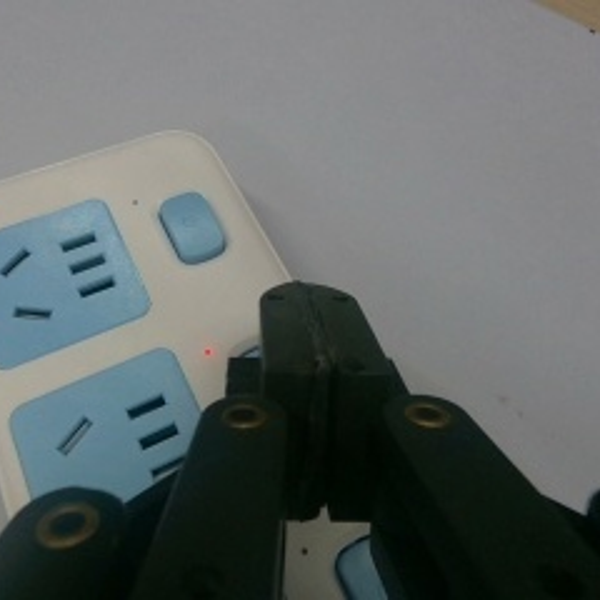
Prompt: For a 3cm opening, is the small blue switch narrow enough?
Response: Yes

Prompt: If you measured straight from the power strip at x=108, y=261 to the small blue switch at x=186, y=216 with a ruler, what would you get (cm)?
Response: 2.1cm

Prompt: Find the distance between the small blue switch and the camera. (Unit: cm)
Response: 12.6cm

